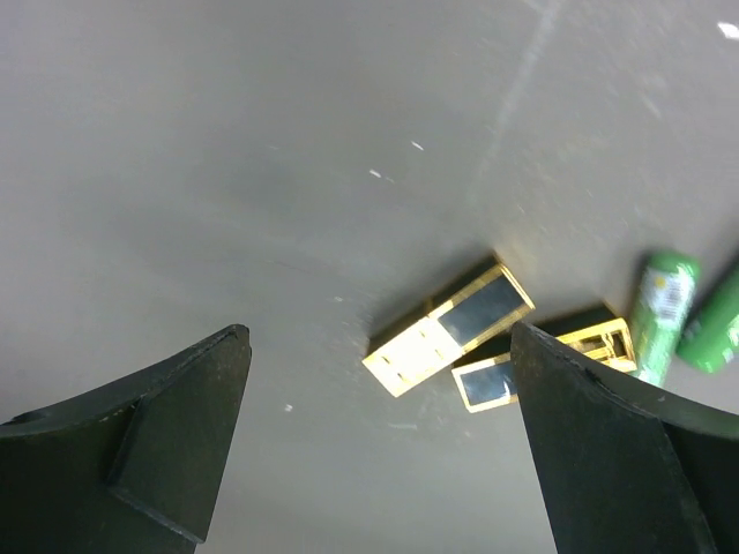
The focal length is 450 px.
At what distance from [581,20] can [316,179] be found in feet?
0.397

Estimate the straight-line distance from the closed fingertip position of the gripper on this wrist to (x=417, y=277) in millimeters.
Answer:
65

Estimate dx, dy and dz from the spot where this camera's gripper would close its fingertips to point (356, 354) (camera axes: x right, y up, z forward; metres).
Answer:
(-0.010, -0.019, 0.075)

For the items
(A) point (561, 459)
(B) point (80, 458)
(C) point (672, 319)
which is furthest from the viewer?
(C) point (672, 319)

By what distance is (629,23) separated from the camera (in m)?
0.169

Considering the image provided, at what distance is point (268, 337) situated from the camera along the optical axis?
226 millimetres

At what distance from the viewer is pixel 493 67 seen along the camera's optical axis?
17.7 cm

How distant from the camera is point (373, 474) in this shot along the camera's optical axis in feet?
0.814

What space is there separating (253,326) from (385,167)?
10.1 centimetres

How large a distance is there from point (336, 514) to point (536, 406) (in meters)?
0.182

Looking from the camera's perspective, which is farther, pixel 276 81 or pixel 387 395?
pixel 387 395

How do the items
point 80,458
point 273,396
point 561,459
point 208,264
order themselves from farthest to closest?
point 273,396 → point 208,264 → point 561,459 → point 80,458

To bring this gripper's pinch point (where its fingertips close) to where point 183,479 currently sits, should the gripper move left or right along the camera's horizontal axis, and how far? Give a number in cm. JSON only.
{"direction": "left", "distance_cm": 4.5}

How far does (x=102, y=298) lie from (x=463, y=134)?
7.59 inches

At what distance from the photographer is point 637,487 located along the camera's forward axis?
0.244 ft

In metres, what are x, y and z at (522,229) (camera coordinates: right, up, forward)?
(0.064, 0.021, 0.197)

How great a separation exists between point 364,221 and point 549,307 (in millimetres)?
94

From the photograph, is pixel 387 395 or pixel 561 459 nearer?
pixel 561 459

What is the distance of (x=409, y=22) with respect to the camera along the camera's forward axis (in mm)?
175

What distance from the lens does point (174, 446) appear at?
0.320 feet

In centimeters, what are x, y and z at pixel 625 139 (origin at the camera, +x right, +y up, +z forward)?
(10.2, 5.6, 18.2)

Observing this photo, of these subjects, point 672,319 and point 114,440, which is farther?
point 672,319

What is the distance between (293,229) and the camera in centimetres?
20.6

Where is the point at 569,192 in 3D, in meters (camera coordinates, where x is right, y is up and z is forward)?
(0.082, 0.036, 0.190)

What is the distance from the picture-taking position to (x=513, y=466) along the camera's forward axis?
23.9 cm

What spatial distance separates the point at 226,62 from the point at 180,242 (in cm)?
8.4

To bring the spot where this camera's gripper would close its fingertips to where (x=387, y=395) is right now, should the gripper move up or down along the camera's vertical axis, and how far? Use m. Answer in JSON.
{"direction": "down", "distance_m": 0.041}
